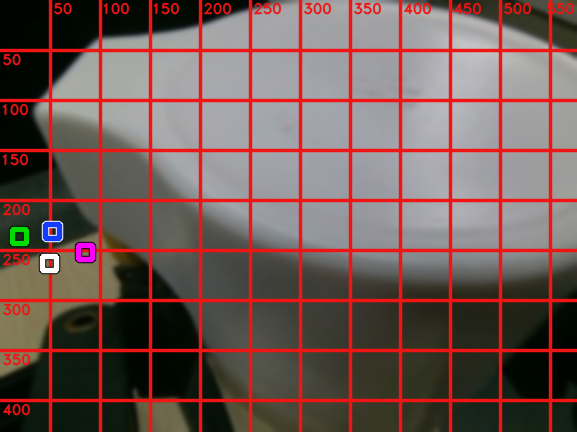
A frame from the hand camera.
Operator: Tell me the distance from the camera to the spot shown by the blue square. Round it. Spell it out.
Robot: one hundred thirty-seven centimetres
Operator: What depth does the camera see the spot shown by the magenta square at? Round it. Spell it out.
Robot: fifty-two centimetres
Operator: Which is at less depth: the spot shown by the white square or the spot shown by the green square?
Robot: the spot shown by the white square
